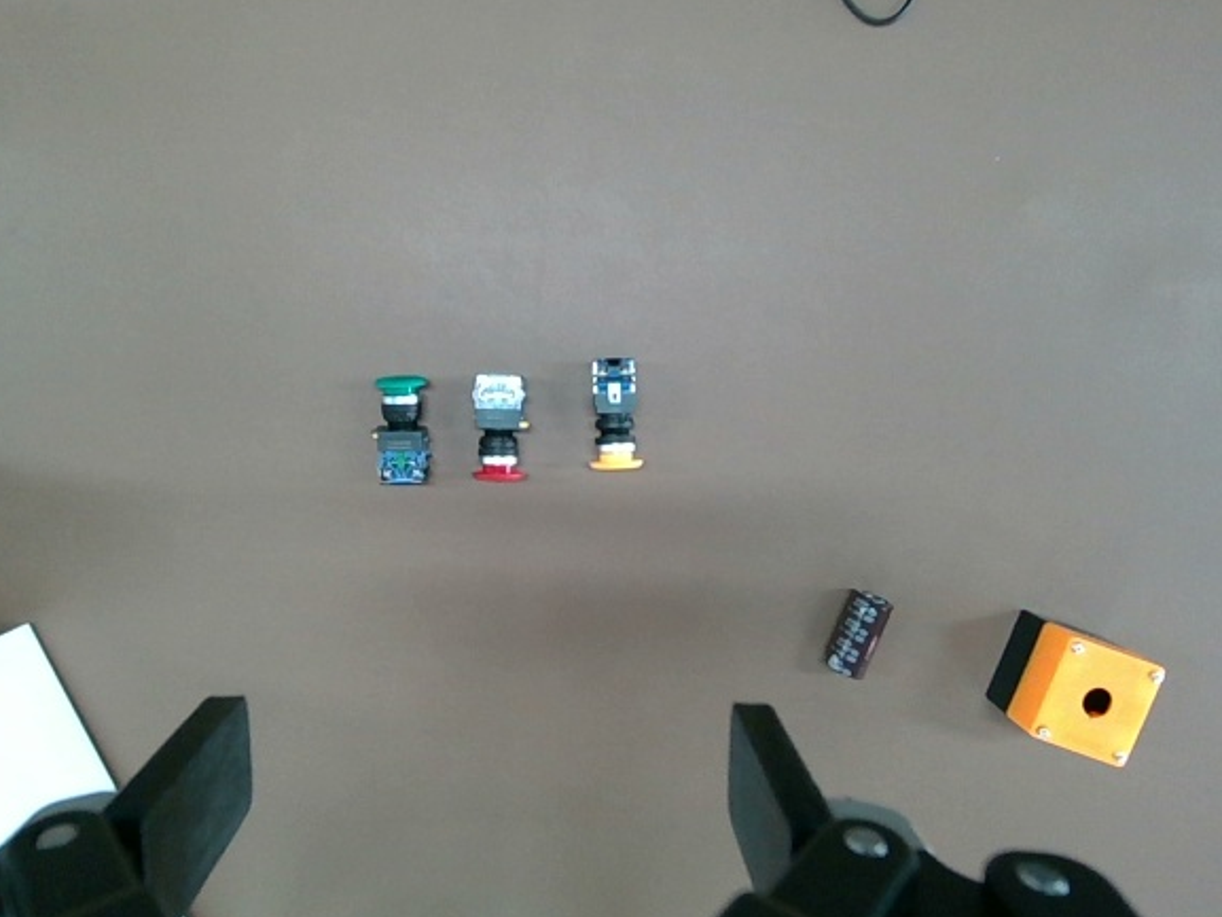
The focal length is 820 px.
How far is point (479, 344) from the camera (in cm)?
61.6
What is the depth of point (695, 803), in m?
0.648
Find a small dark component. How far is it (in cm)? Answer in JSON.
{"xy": [865, 617], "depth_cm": 60.7}
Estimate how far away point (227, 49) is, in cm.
59.8
